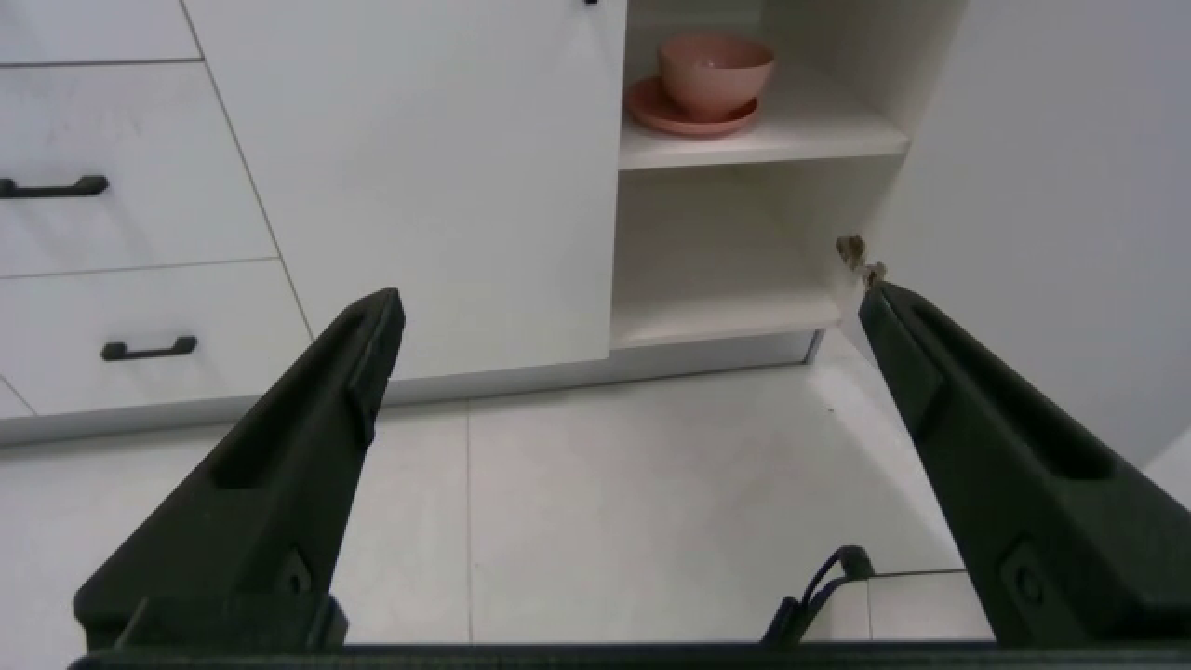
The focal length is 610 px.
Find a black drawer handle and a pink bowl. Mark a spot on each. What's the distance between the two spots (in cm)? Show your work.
Black drawer handle: pixel (114, 352), depth: about 70.8 cm
Pink bowl: pixel (704, 92), depth: about 71.7 cm
Gap in the image plane: about 75.9 cm
Depth gap = 71.7 - 70.8 = 0.9 cm
Distance = sqrt(gap in the image plane^2 + depth gap^2) = sqrt(75.9^2 + 0.9^2) = 75.9 cm
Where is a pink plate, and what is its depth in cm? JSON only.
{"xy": [655, 110], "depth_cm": 74.9}
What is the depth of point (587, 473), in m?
0.841
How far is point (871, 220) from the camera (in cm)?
82.2
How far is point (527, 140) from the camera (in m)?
0.644
